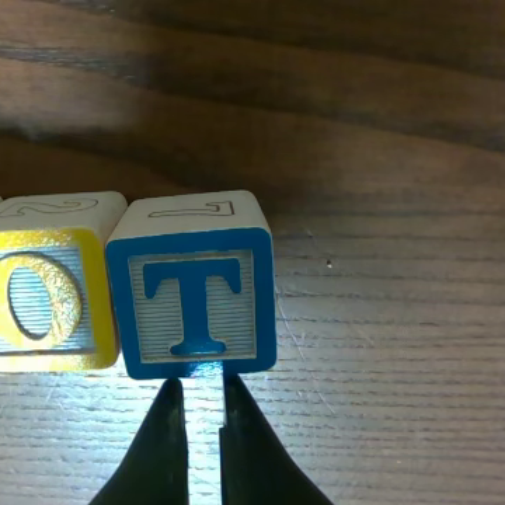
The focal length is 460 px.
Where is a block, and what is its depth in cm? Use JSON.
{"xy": [190, 243], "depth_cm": 8.0}
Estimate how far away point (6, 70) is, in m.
0.101
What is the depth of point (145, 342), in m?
0.087
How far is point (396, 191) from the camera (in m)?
0.107
